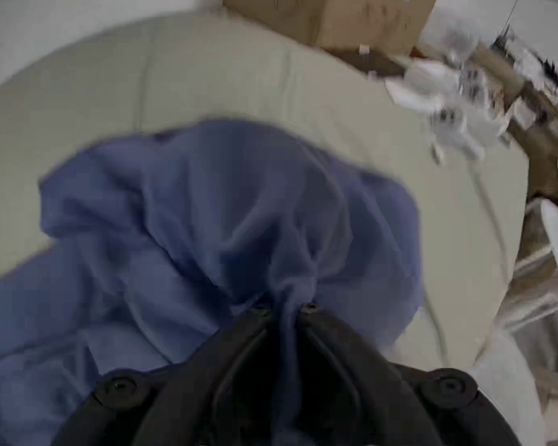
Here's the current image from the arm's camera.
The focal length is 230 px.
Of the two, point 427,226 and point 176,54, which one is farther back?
point 176,54

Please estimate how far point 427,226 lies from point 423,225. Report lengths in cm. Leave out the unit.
0.6

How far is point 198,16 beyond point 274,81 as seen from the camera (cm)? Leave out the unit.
20.6

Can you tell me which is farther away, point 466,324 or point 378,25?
point 378,25

